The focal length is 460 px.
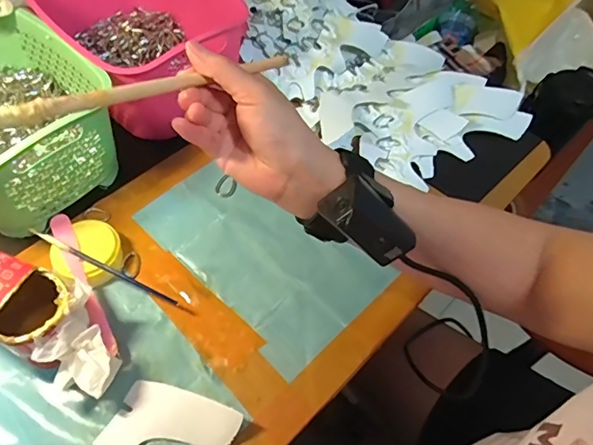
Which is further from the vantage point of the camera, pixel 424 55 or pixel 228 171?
pixel 424 55

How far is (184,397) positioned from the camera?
1.288 ft

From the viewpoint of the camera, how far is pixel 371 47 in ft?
2.260

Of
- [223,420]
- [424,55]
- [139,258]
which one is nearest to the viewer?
[223,420]

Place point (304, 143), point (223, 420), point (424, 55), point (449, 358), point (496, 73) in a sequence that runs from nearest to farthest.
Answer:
point (304, 143) < point (223, 420) < point (449, 358) < point (424, 55) < point (496, 73)

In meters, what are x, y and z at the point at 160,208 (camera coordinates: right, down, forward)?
(-0.153, -0.016, 0.512)

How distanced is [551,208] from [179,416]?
115.2 centimetres

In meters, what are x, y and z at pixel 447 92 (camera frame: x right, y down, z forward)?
(0.198, -0.171, 0.626)

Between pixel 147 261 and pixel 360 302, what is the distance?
221mm

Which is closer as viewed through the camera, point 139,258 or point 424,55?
point 139,258

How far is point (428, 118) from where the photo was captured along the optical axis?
1.963 ft

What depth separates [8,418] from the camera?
1.261 feet

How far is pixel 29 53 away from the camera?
0.542 m

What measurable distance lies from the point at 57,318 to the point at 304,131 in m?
0.246

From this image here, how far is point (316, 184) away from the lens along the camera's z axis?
331mm

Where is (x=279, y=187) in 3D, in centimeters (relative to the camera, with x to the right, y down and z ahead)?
(-1.3, -2.5, 33.5)

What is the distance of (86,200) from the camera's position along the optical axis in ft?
1.677

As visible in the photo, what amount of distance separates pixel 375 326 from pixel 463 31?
831 mm

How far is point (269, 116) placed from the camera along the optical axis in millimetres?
320

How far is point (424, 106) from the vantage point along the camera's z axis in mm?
607

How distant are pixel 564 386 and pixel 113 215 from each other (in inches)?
22.73

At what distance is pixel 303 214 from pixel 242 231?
0.166m

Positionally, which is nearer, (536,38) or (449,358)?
(449,358)
